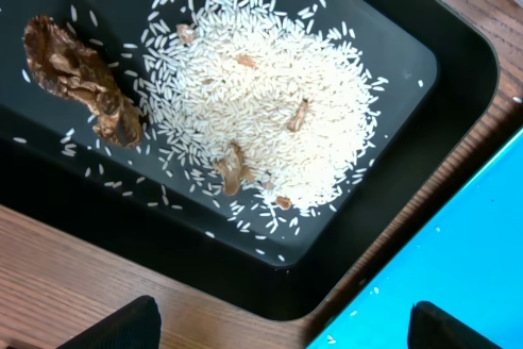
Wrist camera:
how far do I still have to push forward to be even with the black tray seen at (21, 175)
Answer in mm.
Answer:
approx. 105 millimeters
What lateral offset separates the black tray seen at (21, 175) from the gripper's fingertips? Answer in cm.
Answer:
left 14.7 centimeters
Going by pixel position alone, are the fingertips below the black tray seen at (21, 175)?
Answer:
yes
